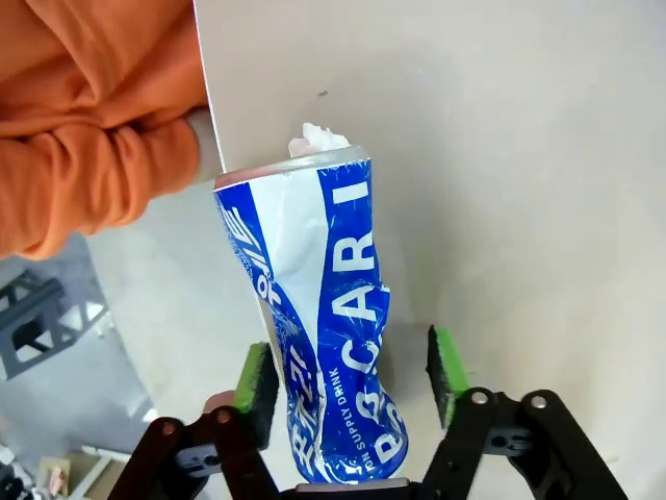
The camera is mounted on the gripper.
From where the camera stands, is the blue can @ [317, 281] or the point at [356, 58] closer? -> The blue can @ [317, 281].
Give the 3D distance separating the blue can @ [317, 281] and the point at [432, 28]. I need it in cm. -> 10.3 centimetres.
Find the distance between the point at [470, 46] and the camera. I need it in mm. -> 121 millimetres.
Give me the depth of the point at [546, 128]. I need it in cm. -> 12.6 centimetres.
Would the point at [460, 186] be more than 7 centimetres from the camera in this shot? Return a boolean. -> True
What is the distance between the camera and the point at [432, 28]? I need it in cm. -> 12.1 centimetres.
